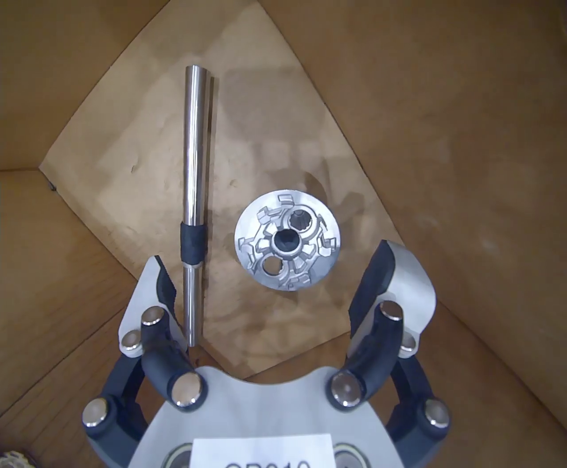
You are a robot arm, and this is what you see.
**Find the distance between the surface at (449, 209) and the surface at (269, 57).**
Approx. 14.2 centimetres

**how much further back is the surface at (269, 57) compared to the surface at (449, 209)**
Approx. 5.4 centimetres

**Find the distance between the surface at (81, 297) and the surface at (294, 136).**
Approx. 19.9 centimetres

